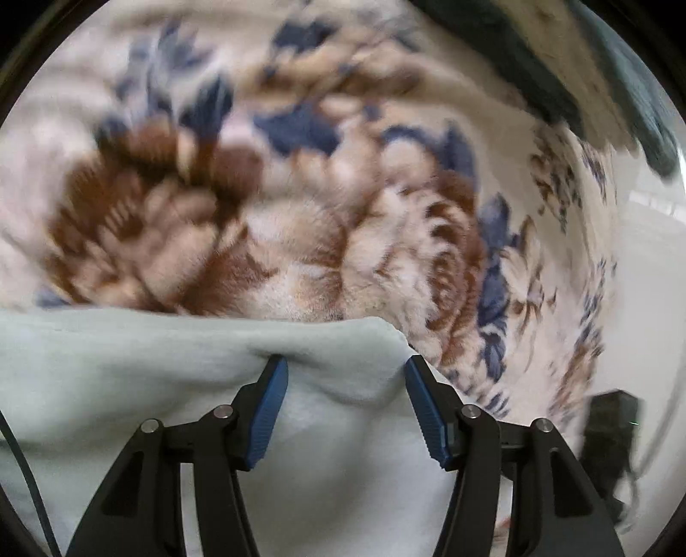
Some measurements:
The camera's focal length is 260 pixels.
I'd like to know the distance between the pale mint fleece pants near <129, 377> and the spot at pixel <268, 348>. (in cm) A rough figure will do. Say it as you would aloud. eight centimetres
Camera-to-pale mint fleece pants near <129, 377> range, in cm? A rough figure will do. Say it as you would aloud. nine centimetres
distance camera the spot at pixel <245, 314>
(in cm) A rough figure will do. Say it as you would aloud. thirteen centimetres
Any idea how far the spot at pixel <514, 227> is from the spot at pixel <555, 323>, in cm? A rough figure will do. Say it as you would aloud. seventeen centimetres
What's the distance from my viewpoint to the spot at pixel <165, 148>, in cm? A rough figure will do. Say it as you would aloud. ten centimetres
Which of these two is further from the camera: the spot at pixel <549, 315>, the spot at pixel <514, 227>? the spot at pixel <549, 315>
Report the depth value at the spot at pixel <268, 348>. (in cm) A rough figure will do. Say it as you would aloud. eleven centimetres
